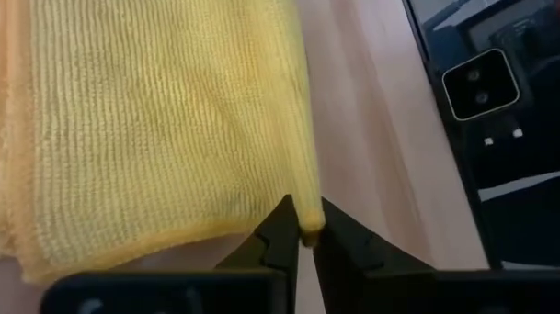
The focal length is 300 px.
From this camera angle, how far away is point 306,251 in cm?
13.5

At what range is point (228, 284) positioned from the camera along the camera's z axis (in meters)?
0.034

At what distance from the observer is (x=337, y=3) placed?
0.198m

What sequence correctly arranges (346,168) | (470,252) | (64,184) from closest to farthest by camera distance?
(64,184) → (346,168) → (470,252)

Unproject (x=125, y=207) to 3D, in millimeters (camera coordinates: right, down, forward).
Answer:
(-51, 17, 98)

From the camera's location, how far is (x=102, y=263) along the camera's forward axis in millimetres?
91

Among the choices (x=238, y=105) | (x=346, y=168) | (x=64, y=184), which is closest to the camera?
(x=64, y=184)

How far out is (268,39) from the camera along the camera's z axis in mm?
133

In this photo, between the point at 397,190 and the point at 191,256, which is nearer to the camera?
the point at 191,256

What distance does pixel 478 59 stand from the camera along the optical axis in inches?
8.35

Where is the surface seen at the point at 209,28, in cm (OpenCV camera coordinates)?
(-3.2, -5.8, 13.3)

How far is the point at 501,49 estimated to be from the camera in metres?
0.204

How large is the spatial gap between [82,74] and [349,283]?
10.7cm

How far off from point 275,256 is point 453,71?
226 millimetres

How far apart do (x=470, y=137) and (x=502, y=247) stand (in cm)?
8.5

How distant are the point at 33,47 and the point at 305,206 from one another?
10.3cm

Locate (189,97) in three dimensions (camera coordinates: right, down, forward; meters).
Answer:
(-0.036, -0.024, 0.119)

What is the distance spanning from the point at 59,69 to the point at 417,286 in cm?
11.9

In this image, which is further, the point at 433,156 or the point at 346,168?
the point at 433,156

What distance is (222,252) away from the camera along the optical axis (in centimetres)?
11.6

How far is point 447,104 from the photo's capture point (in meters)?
0.229

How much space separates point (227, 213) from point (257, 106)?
0.157 ft

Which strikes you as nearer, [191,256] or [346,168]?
[191,256]
